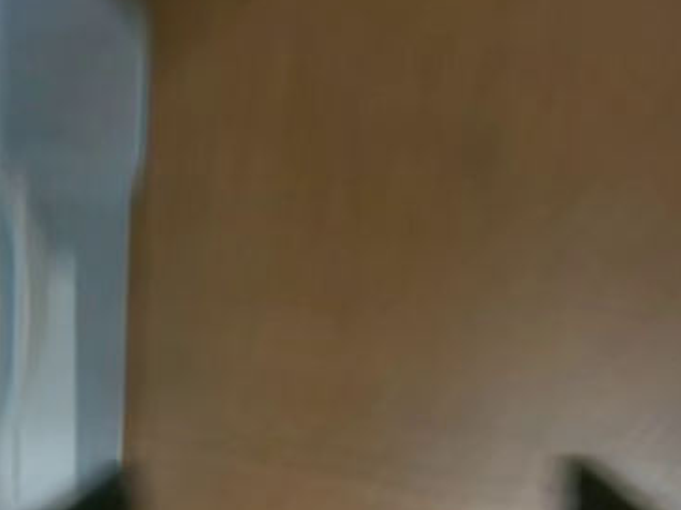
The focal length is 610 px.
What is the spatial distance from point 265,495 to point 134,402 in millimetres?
75

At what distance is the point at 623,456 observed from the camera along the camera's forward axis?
0.881 ft

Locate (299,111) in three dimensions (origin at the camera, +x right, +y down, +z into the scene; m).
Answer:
(-0.019, -0.065, 0.276)

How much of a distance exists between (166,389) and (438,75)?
7.45 inches

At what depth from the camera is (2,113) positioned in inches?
11.08

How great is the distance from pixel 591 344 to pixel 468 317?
0.056m

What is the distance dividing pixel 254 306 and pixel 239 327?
1.2 centimetres

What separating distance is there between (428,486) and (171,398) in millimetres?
125

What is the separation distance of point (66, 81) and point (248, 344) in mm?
146

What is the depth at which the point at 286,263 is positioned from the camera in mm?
277

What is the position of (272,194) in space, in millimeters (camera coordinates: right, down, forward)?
(-31, -28, 278)

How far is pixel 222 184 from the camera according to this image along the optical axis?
27.9 cm

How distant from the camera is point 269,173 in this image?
278 millimetres

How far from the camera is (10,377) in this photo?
0.932 feet

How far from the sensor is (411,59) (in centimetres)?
27.3

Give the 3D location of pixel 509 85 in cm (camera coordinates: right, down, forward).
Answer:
(7.4, -7.5, 27.0)

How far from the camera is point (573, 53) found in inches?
10.54

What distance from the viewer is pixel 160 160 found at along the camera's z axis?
0.280 meters
